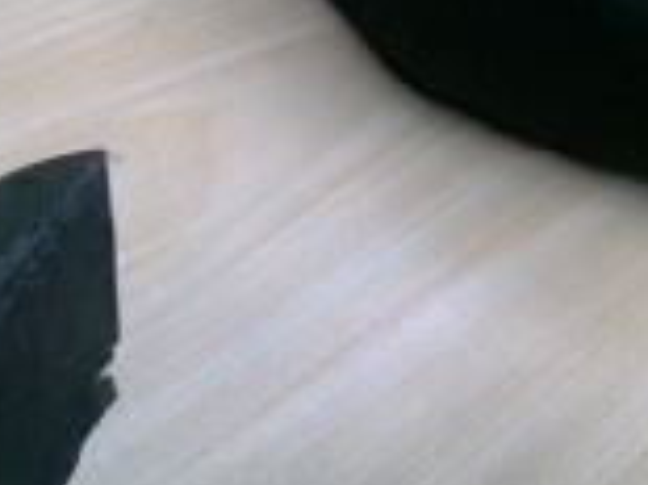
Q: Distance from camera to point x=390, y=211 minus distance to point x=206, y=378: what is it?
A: Approximately 1.0in.
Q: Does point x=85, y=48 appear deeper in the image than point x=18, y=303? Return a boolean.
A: True
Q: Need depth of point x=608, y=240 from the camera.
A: Approximately 7.4in.
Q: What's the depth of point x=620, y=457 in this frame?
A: Approximately 6.3in.
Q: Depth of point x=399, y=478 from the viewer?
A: Approximately 6.1in.
